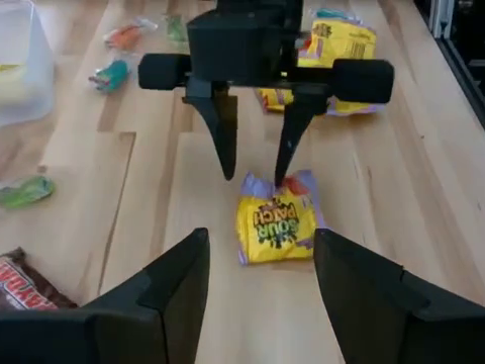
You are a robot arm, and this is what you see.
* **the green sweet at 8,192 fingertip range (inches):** 10.8
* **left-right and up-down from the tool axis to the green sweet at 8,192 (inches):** left by 8.2 / down by 1.9
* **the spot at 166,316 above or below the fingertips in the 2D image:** below
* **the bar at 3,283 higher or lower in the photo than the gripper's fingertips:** lower
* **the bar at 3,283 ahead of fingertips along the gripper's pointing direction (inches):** 3.6
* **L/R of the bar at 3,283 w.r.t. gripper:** left
